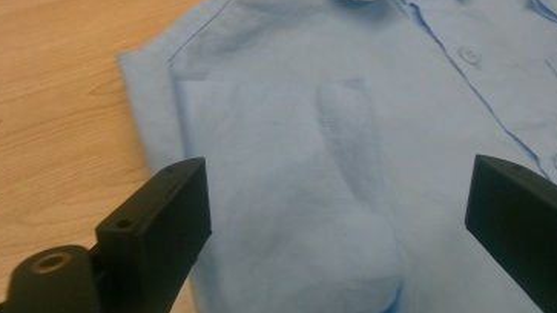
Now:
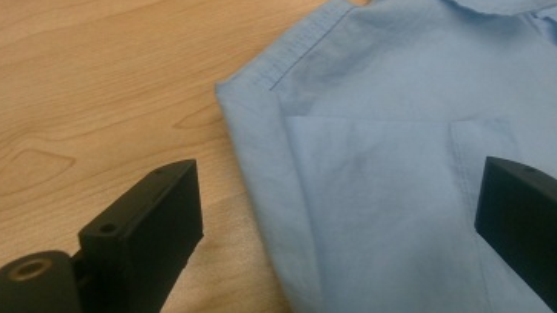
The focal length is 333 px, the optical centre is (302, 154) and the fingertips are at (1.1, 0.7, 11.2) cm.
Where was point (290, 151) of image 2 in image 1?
[176, 104]
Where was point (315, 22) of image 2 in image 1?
[205, 6]
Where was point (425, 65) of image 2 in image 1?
[305, 41]
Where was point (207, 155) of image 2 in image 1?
[117, 115]
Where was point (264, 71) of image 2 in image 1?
[164, 46]
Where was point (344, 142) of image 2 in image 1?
[228, 99]
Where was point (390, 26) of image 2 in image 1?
[272, 10]
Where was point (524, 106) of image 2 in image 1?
[385, 72]
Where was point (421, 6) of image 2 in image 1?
out of view
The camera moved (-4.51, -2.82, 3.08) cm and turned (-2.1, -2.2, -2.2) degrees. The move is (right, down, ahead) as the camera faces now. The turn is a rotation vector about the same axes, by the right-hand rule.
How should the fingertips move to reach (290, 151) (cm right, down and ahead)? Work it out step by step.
Same point in image 1: (176, 104)
Lens distortion: small
Corrected for the turn = (176, 104) rotated by (2.1, 2.2, 2.2) degrees = (192, 88)
Parallax in x = 192 − 290 = -98 px
Pixels from centre = 192 − 302 = -110 px
Depth = (focal length × move right − pixels from centre × move ahead) / parallax = (333 × (-4.51) − (-110) × 3.08) / (-98) = (-1501.83 − (-338.8)) / (-98) = -1163.03 / (-98) = 11.9 cm
Right of the camera = (x − centre x) × depth / focal length = (290 − 302) × 11.9 / 333 = -0.4 cm
Down from the camera = (y − centre y) × depth / focal length = (151 − 154) × 11.9 / 333 = -0.1 cm
From the fingertips = (right, down, depth) − fingertips = (-0.4, -0.1, 11.9) − (1.1, 0.7, 11.2) = (-1.5, -0.8, 0.7) cm
Between the fingers? maybe
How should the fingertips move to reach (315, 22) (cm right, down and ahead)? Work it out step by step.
Same point in image 1: (205, 6)
Lens distortion: small
Corrected for the turn = (205, 6) rotated by (2.1, 2.2, 2.2) degrees = (223, -11)
Parallax in x = 223 − 315 = -92 px
Pixels from centre = 223 − 302 = -79 px
Depth = (focal length × move right − pixels from centre × move ahead) / parallax = (333 × (-4.51) − (-79) × 3.08) / (-92) = (-1501.83 − (-243.32)) / (-92) = -1258.51 / (-92) = 13.7 cm
Right of the camera = (x − centre x) × depth / focal length = (315 − 302) × 13.7 / 333 = 0.5 cm
Down from the camera = (y − centre y) × depth / focal length = (22 − 154) × 13.7 / 333 = -5.4 cm
From the fingertips = (right, down, depth) − fingertips = (0.5, -5.4, 13.7) − (1.1, 0.7, 11.2) = (-0.6, -6.1, 2.5) cm
Between the fingers? no
